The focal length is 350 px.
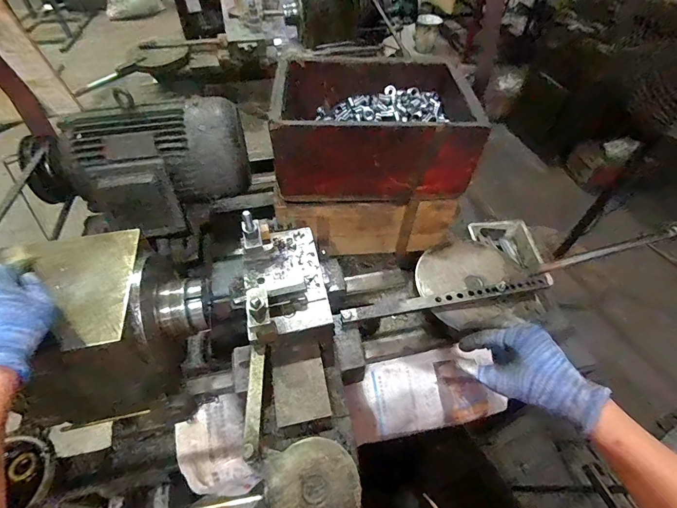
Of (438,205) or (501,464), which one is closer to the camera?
(438,205)

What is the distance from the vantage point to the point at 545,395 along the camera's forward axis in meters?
0.353

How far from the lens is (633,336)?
1.522 meters

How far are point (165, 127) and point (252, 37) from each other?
2.037 ft

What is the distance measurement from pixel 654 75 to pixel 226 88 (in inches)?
72.59

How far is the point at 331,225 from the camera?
2.349 ft

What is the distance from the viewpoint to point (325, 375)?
1.558ft

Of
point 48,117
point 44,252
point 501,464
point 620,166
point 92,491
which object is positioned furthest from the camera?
point 620,166

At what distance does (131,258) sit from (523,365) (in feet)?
1.467

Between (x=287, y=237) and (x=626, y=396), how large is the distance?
157.8 centimetres

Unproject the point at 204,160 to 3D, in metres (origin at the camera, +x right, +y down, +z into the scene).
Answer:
(-0.243, -0.170, 0.643)

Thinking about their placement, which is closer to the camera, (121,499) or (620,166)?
(121,499)

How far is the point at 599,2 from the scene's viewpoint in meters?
1.638

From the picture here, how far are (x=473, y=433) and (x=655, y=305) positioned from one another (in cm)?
105.8

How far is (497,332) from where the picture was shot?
393 mm

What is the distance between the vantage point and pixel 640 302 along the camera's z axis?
1565 millimetres

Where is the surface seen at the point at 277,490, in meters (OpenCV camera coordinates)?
(-0.066, 0.257, 0.386)

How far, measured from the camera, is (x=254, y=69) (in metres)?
1.102

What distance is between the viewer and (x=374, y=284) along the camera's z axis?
0.612 metres

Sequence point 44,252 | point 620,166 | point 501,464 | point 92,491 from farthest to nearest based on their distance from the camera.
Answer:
point 620,166 → point 501,464 → point 92,491 → point 44,252

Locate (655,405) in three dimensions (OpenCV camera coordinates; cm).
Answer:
(121.3, 58.1, 135.8)

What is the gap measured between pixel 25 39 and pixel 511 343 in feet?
3.108

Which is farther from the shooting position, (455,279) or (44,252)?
(455,279)
